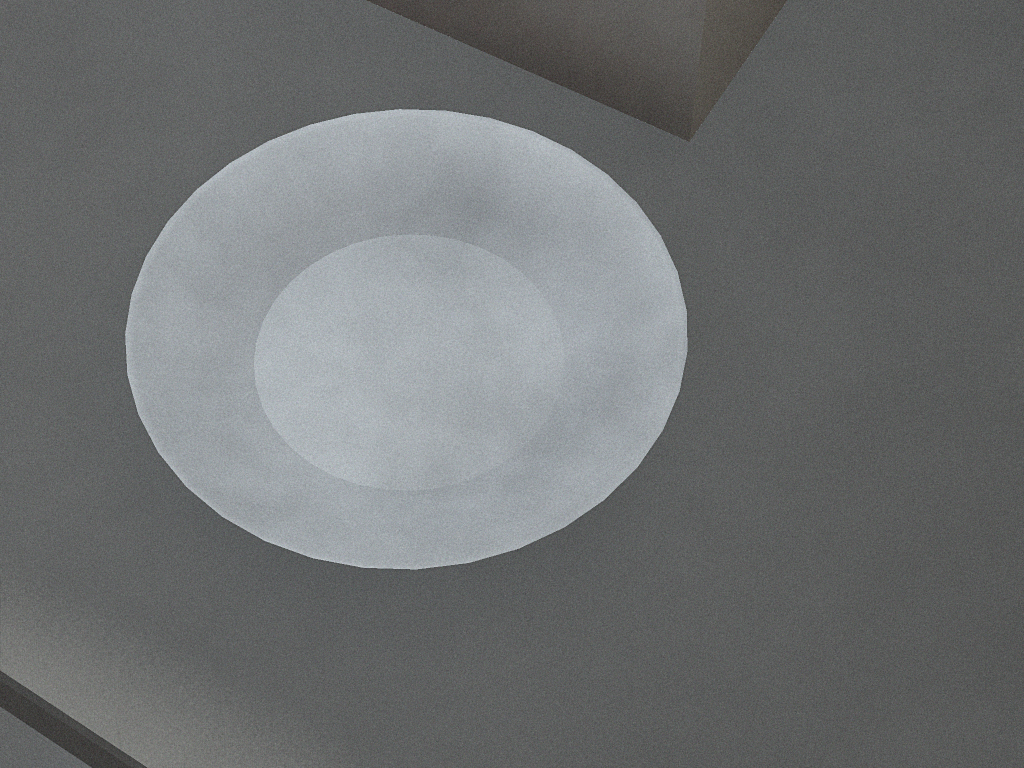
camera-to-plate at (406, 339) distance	68.8 cm
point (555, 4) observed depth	72.2 cm
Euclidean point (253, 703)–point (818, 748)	16.5 cm
